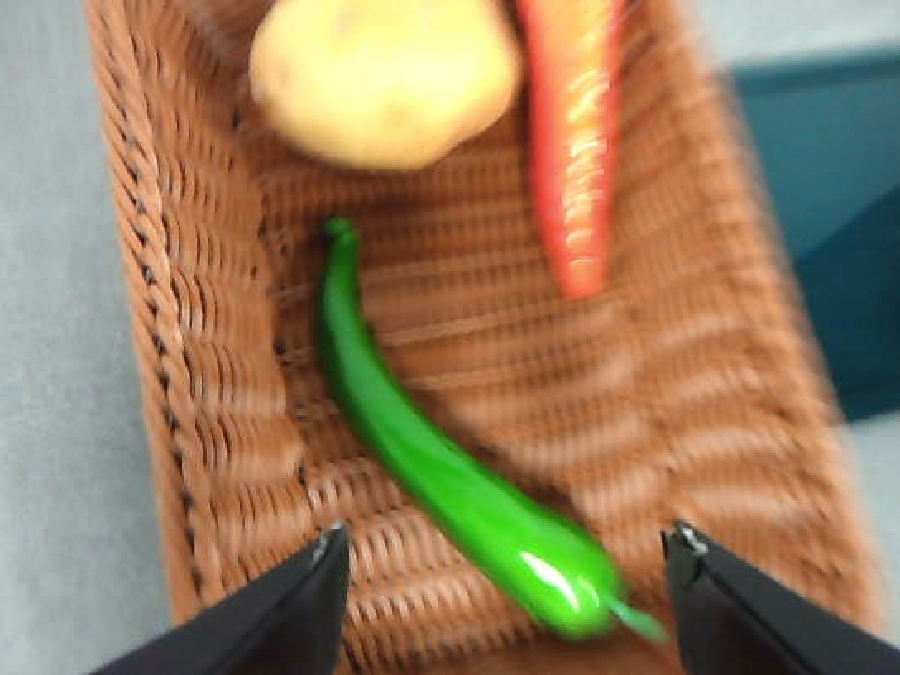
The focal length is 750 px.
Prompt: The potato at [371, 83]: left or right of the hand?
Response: Easy: left.

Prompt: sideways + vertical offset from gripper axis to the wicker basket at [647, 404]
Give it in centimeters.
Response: It's 5.2 centimeters to the right and 3.0 centimeters down in the gripper's frame.

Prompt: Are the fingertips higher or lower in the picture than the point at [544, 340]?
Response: In the picture, the fingertips appear lower than the point at [544, 340].

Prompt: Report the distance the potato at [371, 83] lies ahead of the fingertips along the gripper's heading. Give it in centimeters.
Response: It's 14.9 centimeters.

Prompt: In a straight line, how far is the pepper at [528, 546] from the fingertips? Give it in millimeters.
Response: Around 101 millimeters to the pepper at [528, 546].

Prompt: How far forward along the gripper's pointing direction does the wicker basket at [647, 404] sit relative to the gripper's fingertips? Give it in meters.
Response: Roughly 0.149 meters ahead of the tips.

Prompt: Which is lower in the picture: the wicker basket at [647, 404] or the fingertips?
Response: The fingertips are lower in the picture.

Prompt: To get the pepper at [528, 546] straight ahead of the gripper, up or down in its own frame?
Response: In the gripper's own frame, pointing straight at the pepper at [528, 546] requires the gripper to move down.

